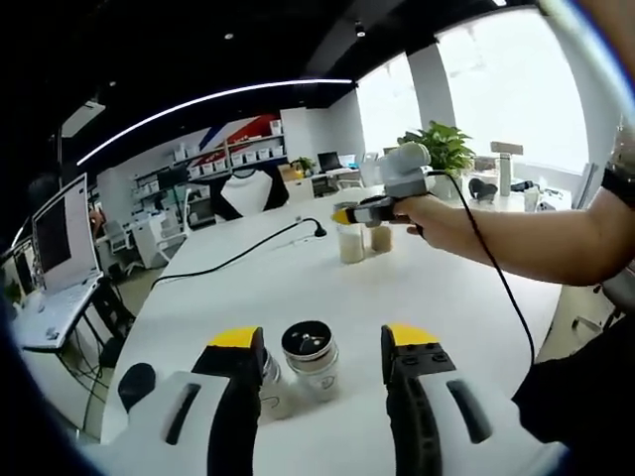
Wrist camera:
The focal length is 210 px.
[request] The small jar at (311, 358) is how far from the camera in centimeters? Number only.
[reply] 14.1
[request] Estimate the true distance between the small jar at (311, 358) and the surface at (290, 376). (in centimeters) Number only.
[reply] 10.1
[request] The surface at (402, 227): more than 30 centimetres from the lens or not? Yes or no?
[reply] Yes.
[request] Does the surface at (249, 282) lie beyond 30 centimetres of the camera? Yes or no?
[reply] Yes.
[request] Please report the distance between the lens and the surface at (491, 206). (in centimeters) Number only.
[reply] 64.7
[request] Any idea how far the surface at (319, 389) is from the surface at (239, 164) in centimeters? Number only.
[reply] 518.9
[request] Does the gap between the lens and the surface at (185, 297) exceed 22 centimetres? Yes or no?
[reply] Yes.
